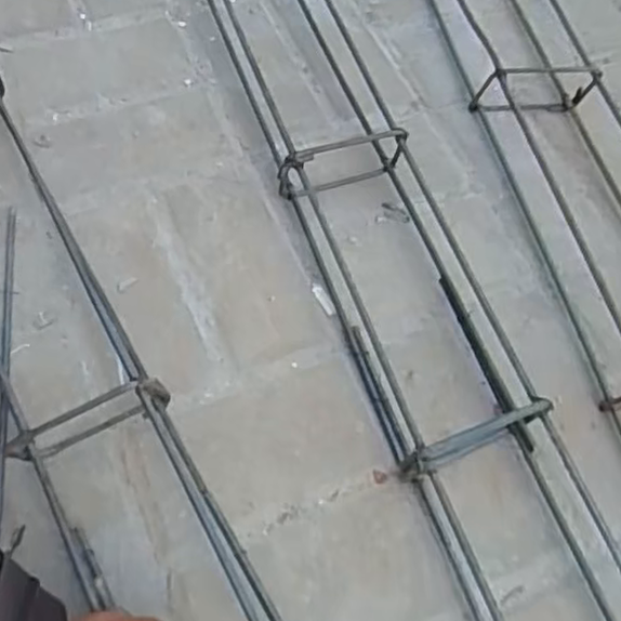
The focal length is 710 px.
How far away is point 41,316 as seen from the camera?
59.7 cm

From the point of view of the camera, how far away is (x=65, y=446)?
0.566 m

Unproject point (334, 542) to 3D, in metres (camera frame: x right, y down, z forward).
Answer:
(0.012, 0.175, 0.598)

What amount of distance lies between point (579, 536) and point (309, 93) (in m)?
0.470

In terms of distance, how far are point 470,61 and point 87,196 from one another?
0.468 metres

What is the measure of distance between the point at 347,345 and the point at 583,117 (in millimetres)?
387

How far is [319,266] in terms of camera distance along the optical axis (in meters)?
0.684

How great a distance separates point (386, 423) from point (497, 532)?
111 mm

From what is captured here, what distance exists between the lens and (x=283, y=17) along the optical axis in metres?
0.791

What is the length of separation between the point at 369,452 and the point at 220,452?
4.84 inches

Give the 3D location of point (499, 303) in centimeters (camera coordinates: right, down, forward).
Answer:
(16.8, -1.2, 71.3)

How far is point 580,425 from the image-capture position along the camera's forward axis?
0.688 metres

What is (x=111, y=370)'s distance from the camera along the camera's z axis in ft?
1.971

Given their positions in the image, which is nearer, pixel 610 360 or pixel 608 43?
pixel 610 360

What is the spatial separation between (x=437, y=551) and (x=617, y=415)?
0.206 m

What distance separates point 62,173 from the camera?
64.9cm

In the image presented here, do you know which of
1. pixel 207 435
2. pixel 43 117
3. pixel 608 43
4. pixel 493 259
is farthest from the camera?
pixel 608 43

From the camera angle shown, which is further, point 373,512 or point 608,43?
point 608,43

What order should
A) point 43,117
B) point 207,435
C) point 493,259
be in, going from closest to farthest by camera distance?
point 207,435
point 43,117
point 493,259

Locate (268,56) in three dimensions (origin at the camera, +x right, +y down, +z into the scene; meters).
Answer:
(-0.046, -0.284, 0.766)

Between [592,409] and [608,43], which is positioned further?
[608,43]

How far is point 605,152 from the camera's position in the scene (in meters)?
0.809

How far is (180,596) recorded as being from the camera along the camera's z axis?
557mm
